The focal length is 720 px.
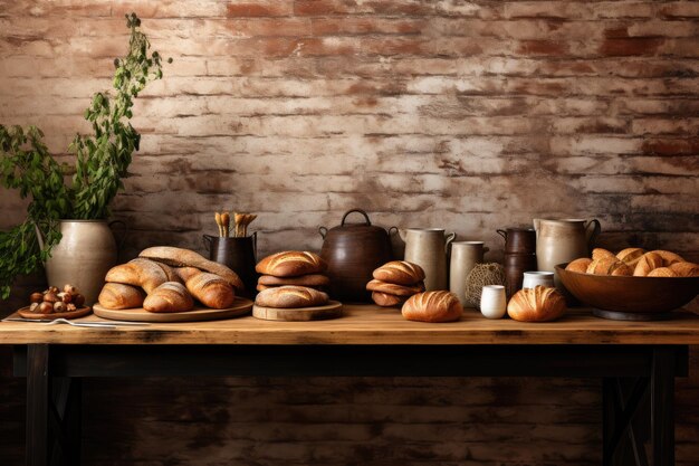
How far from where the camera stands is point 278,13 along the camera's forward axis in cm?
315

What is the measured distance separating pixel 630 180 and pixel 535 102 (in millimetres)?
538

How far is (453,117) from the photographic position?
3162mm

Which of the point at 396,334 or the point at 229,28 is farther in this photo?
the point at 229,28

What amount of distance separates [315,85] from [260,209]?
59cm

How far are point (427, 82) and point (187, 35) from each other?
3.50 ft

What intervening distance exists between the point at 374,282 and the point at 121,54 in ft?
4.93

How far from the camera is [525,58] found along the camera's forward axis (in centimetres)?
315

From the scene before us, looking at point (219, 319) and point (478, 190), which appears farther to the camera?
point (478, 190)

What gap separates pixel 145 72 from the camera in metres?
2.79

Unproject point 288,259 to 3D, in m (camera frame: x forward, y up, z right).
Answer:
(2.73, -0.10, -0.23)

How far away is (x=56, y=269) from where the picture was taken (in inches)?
112

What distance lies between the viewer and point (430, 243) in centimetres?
297

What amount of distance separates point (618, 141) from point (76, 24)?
2.42 metres

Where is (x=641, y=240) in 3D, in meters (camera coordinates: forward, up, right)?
(3.17, -0.03, 1.28)

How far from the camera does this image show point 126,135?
2.82m

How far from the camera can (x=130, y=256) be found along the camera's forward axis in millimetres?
3225

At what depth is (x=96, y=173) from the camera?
2811 millimetres

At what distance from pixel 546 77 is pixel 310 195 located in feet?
3.76

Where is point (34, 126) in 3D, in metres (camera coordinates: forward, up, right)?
(2.87, 0.42, -1.25)

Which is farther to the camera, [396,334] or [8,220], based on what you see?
[8,220]
